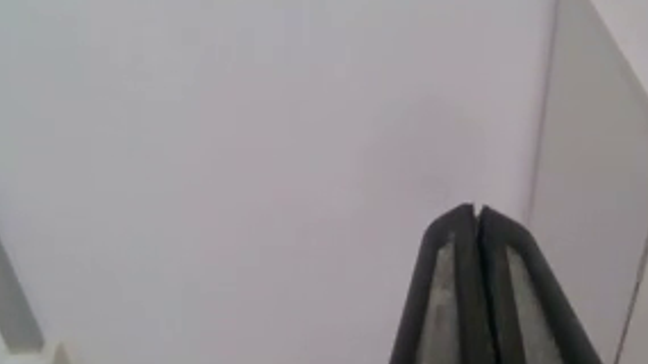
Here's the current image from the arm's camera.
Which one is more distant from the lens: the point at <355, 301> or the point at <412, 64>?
the point at <355, 301>
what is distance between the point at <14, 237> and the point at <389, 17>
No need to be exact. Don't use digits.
four hundred seventy-seven millimetres
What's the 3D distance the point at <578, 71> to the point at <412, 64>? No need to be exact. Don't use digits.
one hundred seventy-six millimetres
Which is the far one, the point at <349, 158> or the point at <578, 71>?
the point at <349, 158>
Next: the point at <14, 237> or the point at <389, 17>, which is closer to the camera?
the point at <389, 17>
